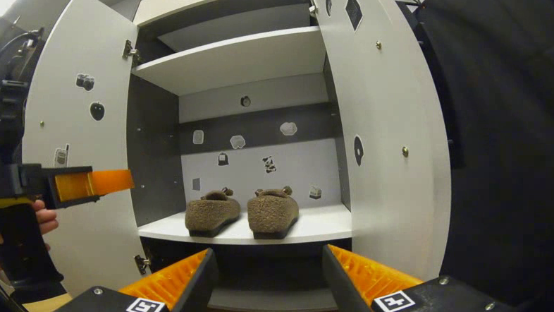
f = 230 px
less depth (the spot at pixel (x=299, y=142) vs the spot at pixel (x=423, y=100))	The spot at pixel (x=423, y=100)
lens-to-spot at pixel (x=162, y=238) distance	0.43 meters
less depth (the spot at pixel (x=412, y=188) vs the spot at pixel (x=235, y=74))	The spot at pixel (x=412, y=188)
